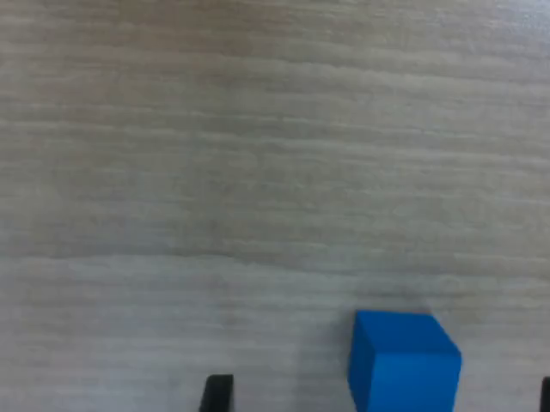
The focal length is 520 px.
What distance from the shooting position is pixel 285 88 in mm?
149

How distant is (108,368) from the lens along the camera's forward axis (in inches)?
6.76

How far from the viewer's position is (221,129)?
151 millimetres

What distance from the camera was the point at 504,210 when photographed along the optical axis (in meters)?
0.162

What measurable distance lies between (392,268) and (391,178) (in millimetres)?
29

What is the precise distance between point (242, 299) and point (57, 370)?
0.211 ft

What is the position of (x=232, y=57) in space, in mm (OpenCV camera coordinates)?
(-12, -42, 146)

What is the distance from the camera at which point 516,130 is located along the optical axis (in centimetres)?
15.5

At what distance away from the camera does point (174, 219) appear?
0.158 meters

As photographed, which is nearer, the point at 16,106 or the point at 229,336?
the point at 16,106

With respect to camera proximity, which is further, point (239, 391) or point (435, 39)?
point (239, 391)

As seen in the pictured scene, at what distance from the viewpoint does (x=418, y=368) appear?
0.145 m

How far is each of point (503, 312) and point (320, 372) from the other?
0.204 ft

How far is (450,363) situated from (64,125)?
12.6cm

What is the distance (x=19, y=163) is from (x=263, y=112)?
7.1 cm

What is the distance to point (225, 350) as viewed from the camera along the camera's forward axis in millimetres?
172

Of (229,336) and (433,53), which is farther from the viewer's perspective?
(229,336)

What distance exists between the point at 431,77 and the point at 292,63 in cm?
4.0

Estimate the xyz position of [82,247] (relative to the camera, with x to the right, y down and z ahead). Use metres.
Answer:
(-0.058, 0.012, 0.160)

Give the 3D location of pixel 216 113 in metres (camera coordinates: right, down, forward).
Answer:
(-0.016, -0.027, 0.150)

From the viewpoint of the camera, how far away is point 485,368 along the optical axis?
0.582ft
